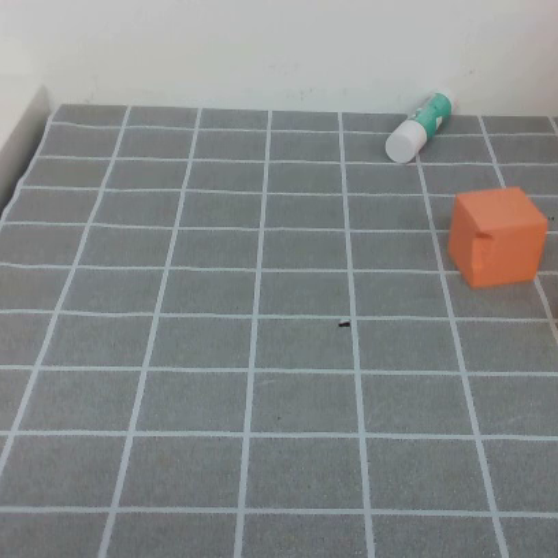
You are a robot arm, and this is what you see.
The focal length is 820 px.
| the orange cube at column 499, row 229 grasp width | 5 centimeters |
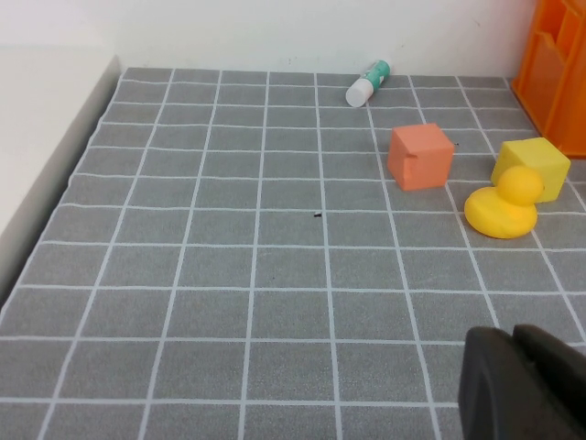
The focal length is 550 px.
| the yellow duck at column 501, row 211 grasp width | 4 centimeters |
